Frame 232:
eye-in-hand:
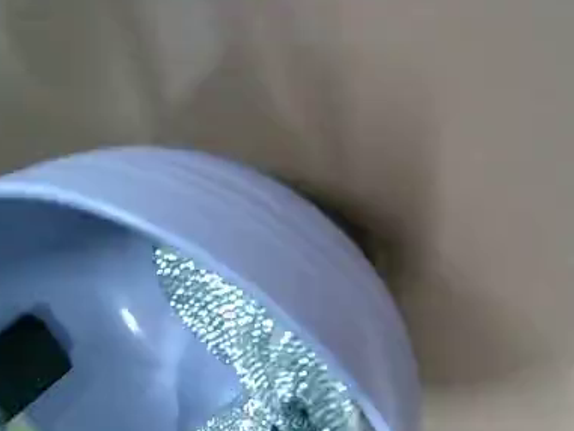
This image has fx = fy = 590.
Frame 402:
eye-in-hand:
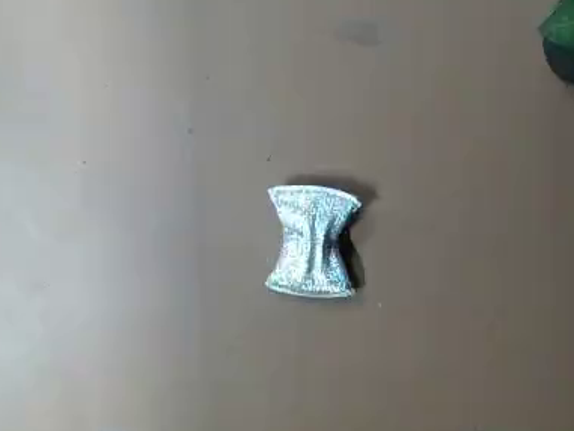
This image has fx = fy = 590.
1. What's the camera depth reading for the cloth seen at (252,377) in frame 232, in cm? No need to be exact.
14 centimetres
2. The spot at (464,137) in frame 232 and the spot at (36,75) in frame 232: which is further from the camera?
the spot at (36,75) in frame 232
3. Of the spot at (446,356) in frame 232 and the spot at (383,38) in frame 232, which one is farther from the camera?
the spot at (446,356) in frame 232
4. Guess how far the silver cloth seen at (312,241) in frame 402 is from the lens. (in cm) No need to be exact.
59 centimetres
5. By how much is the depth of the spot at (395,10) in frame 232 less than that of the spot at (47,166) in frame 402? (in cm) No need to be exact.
51 centimetres
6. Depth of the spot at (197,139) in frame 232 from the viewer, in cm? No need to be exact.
17 centimetres
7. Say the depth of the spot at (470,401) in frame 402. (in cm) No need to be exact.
63 centimetres
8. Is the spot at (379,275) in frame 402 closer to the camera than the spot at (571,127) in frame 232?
no
